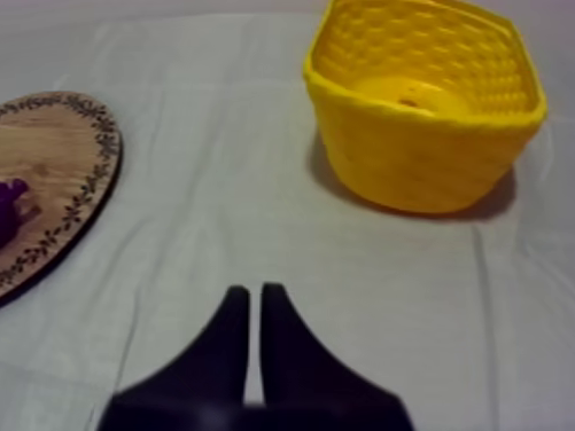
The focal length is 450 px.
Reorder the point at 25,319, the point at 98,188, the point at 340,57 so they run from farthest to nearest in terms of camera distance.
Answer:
the point at 340,57 → the point at 98,188 → the point at 25,319

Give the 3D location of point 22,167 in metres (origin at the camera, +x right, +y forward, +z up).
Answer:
(-0.268, 0.394, 0.049)

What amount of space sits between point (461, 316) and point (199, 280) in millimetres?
183

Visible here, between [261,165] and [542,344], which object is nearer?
[542,344]

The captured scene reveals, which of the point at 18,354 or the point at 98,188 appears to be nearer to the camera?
the point at 18,354

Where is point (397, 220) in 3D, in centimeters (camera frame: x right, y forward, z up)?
(8.5, 33.8, -0.4)

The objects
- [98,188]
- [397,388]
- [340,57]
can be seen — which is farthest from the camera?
[340,57]

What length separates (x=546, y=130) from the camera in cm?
41.3

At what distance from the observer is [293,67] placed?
1.604 ft

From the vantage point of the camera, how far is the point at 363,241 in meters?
0.326

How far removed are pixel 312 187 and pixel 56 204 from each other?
0.728ft

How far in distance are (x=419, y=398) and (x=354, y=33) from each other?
13.25 inches

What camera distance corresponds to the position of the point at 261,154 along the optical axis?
1.284 ft

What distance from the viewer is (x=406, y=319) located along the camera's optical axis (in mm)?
282

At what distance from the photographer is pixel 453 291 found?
0.965 ft

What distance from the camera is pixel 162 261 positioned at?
12.47 inches

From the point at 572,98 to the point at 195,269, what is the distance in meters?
0.476

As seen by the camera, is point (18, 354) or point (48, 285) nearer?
point (18, 354)

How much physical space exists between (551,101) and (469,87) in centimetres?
12.7

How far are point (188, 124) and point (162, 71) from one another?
12.0 centimetres

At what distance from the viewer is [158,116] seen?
436 millimetres

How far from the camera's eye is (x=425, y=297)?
0.960ft

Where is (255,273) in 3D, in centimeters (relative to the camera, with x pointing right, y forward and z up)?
(-2.2, 31.0, -4.0)
